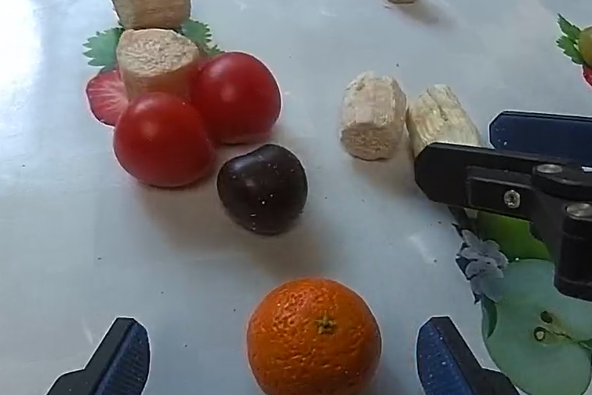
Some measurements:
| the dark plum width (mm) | 28 |
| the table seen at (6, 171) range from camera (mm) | 163 |
